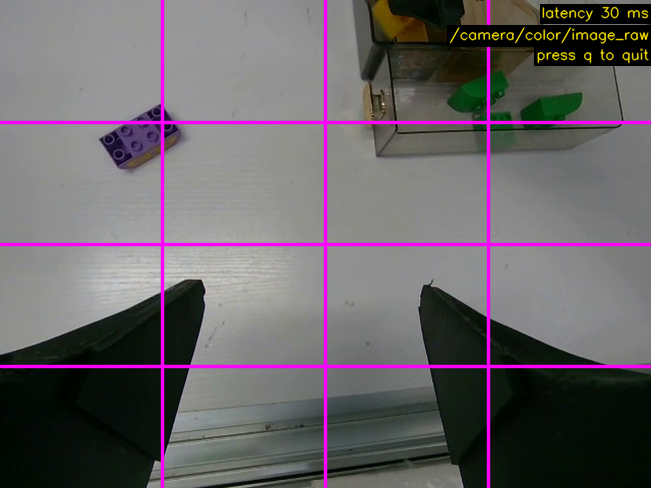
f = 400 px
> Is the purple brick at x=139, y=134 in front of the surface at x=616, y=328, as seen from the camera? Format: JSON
{"answer": true}
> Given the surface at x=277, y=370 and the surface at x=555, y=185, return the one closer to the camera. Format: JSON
{"answer": "surface at x=277, y=370"}
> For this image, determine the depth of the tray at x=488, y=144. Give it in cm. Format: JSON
{"answer_cm": 38.8}
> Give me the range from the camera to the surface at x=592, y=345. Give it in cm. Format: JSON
{"answer_cm": 39.9}
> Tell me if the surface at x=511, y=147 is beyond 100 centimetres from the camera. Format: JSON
{"answer": false}
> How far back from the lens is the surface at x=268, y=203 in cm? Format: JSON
{"answer_cm": 37.6}
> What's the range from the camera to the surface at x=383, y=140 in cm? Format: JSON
{"answer_cm": 36.8}
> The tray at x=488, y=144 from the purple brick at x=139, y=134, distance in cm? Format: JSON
{"answer_cm": 32.5}
